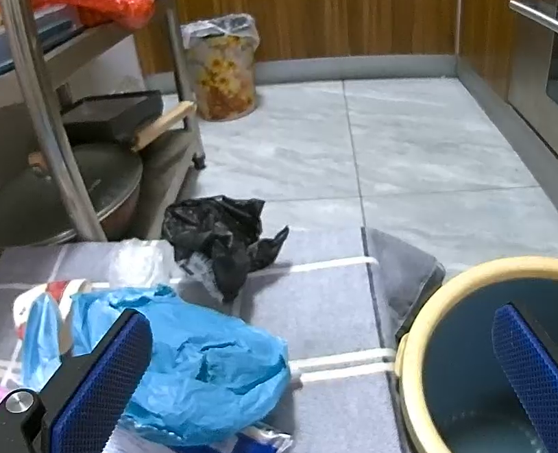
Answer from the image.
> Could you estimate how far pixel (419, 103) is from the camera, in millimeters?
1298 millimeters
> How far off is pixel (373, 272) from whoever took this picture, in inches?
16.8 inches
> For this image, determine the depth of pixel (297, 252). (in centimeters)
46.5 centimeters
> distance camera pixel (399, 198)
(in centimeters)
90.9 centimeters
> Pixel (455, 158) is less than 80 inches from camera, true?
yes
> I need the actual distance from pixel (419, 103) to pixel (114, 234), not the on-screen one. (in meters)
1.067 meters
